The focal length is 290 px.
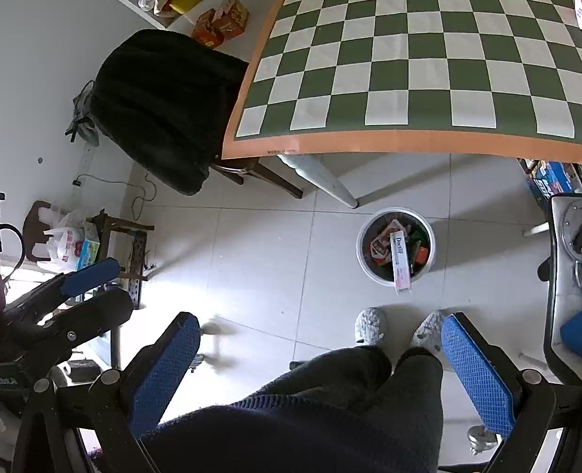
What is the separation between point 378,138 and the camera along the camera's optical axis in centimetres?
45.7

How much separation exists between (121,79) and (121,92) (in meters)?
0.055

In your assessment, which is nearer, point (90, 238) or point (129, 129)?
point (129, 129)

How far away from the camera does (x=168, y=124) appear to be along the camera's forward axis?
981 mm

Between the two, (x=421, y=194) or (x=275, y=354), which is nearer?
(x=421, y=194)

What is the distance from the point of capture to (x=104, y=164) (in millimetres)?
1904

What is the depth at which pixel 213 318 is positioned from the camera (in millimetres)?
1511

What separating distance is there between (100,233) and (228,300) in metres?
0.950

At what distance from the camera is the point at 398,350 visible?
3.354ft

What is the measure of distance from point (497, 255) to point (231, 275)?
1.261 meters

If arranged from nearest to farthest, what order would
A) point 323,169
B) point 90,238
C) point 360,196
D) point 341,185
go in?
point 323,169 → point 341,185 → point 360,196 → point 90,238

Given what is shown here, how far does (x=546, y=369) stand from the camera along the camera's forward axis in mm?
691

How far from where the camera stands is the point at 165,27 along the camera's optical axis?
113.65 inches

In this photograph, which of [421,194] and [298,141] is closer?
[298,141]

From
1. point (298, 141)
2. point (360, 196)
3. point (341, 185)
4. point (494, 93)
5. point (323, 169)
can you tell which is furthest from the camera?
point (360, 196)

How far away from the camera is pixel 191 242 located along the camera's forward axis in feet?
5.562

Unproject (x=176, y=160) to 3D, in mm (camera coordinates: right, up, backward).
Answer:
(-460, 297, -1053)

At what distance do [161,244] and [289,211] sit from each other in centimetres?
102.5

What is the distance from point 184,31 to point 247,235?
282.0 centimetres

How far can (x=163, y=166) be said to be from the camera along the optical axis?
3.454ft

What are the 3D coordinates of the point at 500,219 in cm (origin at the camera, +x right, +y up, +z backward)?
(81.1, 6.6, -90.2)

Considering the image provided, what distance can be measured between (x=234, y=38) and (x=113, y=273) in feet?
8.078

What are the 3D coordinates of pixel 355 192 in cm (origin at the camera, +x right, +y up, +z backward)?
(28.1, 19.1, -123.0)
